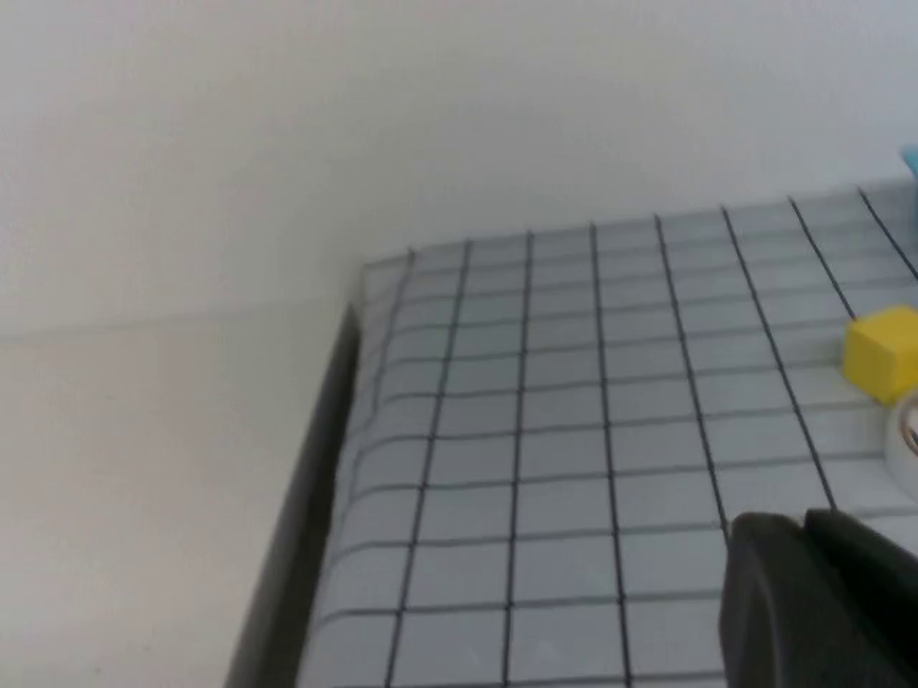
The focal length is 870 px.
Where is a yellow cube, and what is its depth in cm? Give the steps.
Position in the image: (881, 340)
Opposite edges: (880, 311), (880, 402)
Apparent span = 402 - 311 = 91 px
Physical span ≈ 4.9 cm
Distance from the camera = focal length × physical span / apparent span = 870 × 4.9 / 91 = 46.8 cm
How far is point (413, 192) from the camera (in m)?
0.729
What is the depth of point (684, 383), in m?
0.518
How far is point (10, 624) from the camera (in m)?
0.504
